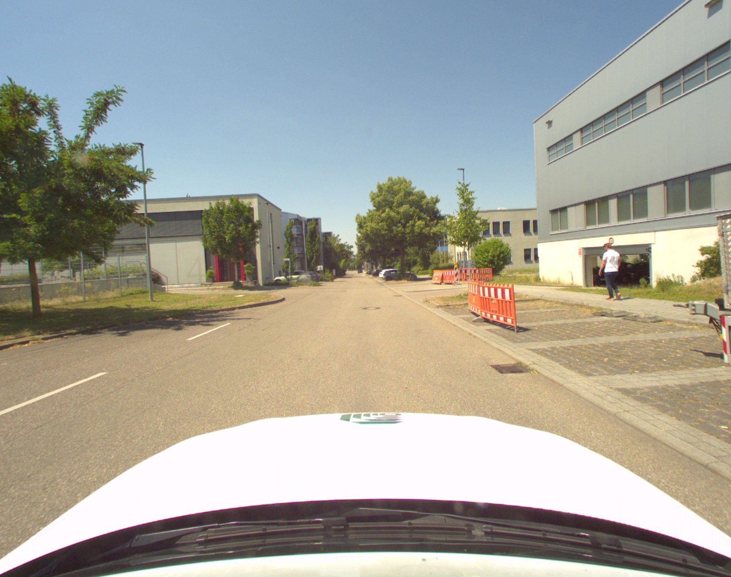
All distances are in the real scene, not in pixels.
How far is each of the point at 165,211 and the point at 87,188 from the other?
3203 centimetres

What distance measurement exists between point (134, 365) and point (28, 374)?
1.60m

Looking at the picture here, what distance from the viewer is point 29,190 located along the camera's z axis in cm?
1039

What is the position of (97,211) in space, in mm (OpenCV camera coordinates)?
(-8983, -2557, 12542)

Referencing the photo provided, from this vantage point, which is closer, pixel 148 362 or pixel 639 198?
pixel 148 362

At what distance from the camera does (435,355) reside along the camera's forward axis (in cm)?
697

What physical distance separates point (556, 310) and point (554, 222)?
19716 millimetres

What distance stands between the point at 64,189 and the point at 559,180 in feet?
94.3

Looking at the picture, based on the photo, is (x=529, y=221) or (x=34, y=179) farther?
(x=529, y=221)

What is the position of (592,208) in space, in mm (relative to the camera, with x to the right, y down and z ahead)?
(15091, -5274, 24698)

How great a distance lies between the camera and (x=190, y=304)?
1958 cm

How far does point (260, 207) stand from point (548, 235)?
28650 millimetres

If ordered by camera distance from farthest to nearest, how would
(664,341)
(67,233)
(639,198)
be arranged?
(639,198), (67,233), (664,341)

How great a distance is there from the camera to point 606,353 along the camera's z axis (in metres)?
6.34

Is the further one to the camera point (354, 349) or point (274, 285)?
point (274, 285)

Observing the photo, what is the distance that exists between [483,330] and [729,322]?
5536 millimetres

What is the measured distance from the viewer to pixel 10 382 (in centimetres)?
602

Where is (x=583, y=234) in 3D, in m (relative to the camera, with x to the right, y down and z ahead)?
(14.53, -3.61, 24.84)

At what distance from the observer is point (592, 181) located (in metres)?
23.4

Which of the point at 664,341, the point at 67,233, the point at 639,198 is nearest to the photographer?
the point at 664,341

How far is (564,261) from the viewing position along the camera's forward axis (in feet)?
89.5

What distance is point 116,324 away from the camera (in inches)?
475

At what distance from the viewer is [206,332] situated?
10827 mm
